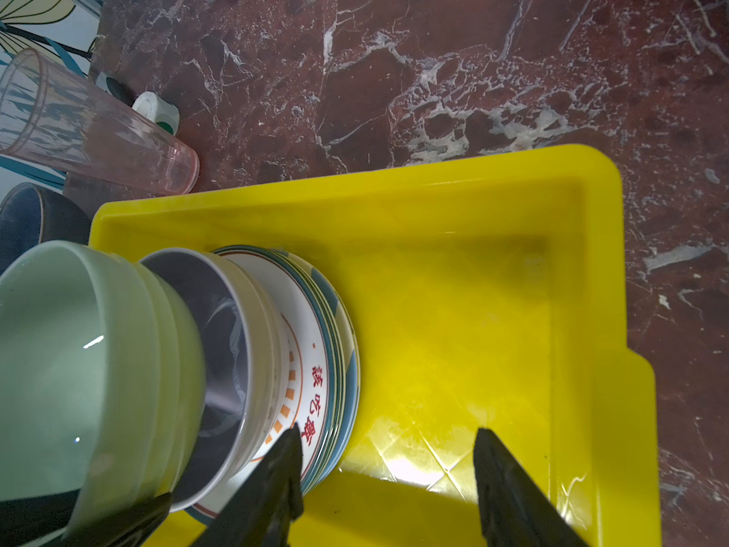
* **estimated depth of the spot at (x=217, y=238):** 0.276 metres
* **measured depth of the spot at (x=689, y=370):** 0.168 metres
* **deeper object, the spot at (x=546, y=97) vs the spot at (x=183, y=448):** the spot at (x=546, y=97)
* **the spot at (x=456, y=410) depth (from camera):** 0.218 metres
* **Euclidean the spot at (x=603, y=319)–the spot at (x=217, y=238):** 0.276 metres
